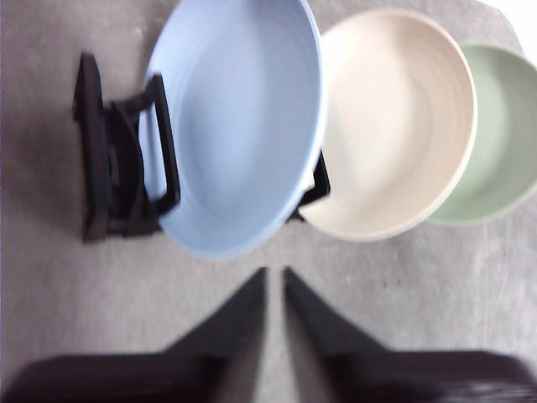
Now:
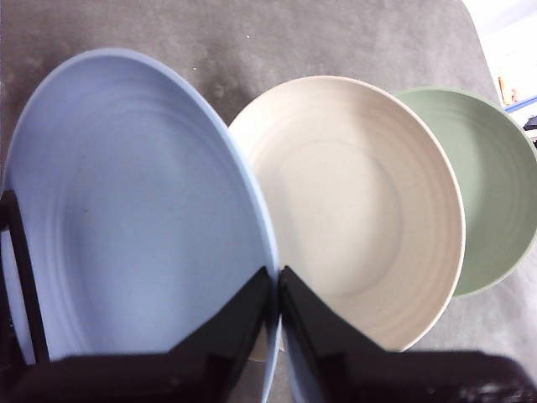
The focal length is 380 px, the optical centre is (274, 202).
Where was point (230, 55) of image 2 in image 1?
hidden
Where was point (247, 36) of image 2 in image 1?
hidden
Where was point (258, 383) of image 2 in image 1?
on the gripper
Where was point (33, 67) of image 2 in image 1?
[155, 21]
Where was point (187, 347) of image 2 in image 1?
on the gripper
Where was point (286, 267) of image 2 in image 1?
on the gripper
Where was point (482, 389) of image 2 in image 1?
on the gripper
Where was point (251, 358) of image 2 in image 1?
on the gripper
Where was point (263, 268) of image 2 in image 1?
on the gripper
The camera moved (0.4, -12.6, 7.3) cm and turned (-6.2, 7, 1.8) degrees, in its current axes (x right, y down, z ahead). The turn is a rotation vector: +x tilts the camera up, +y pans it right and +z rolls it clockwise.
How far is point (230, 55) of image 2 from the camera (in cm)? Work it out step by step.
Same point in image 1: hidden, so can't triangulate
Depth by eye ≈ 40.7 cm
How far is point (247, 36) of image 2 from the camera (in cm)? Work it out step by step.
Same point in image 1: hidden, so can't triangulate
Depth by eye ≈ 42.9 cm
